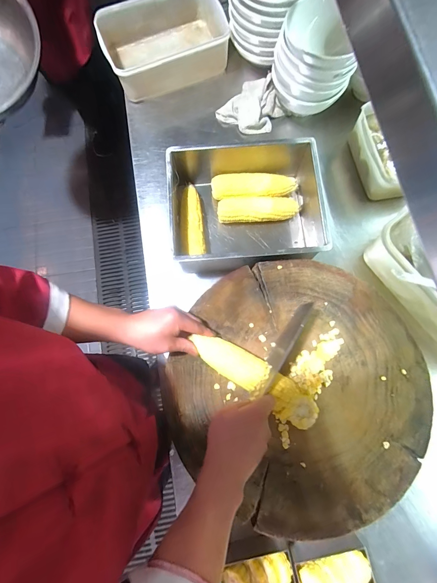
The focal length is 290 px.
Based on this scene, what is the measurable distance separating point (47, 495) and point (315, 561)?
498 millimetres

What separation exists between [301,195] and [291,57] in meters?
0.273

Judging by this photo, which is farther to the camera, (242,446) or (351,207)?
(351,207)

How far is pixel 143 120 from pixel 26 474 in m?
0.792

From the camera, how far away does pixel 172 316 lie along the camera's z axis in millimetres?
454

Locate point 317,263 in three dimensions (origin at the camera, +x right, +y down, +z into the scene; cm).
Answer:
(19.3, -5.5, 56.9)

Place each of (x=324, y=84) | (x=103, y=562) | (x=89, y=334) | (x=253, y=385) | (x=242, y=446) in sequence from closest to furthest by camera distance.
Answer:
(x=103, y=562) → (x=242, y=446) → (x=89, y=334) → (x=253, y=385) → (x=324, y=84)

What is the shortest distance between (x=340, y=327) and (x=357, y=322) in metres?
0.037

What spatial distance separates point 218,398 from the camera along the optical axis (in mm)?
516

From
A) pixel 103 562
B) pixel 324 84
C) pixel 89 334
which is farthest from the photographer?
pixel 324 84

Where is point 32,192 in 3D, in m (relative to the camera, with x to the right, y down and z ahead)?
(-1.067, -0.567, 1.671)

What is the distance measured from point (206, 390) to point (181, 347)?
0.331ft

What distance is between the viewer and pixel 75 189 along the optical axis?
1.659 metres

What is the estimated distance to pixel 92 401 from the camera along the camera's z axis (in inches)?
12.82

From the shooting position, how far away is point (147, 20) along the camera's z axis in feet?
2.420

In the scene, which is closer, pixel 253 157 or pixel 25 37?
pixel 253 157

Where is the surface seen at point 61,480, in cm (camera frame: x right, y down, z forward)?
(-13.2, 16.0, 24.6)

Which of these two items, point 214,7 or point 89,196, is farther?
point 89,196

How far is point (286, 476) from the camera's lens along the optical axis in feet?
1.589

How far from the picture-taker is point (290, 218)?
2.198 ft

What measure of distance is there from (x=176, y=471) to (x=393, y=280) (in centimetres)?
57.9

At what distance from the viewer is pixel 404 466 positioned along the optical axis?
480 millimetres

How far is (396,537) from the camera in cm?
54.1
